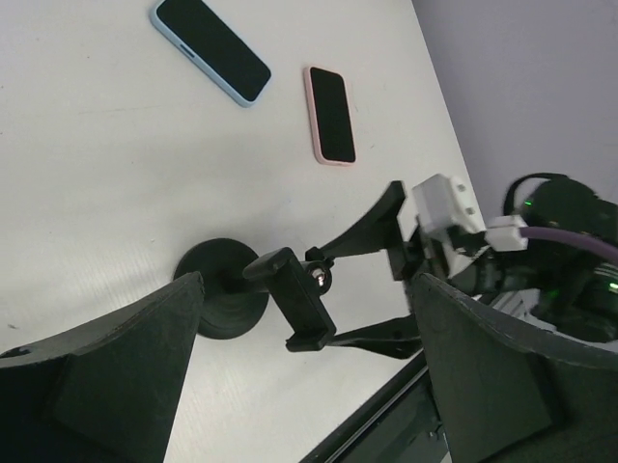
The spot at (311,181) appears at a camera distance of 21.0 inches.
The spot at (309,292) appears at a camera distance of 10.6 inches.
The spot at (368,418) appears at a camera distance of 21.0 inches.
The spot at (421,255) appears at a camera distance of 13.7 inches.
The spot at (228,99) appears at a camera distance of 18.5 inches.
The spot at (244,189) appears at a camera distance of 18.3 inches.
